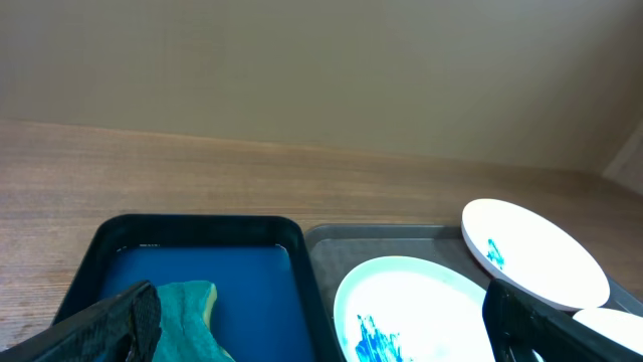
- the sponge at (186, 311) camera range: 24.6 centimeters
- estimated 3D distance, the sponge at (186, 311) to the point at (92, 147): 37.3 centimeters
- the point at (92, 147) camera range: 48.6 centimeters
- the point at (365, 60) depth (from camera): 58.5 centimeters
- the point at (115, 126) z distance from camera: 54.7 centimeters
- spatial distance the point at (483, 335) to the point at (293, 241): 21.0 centimeters
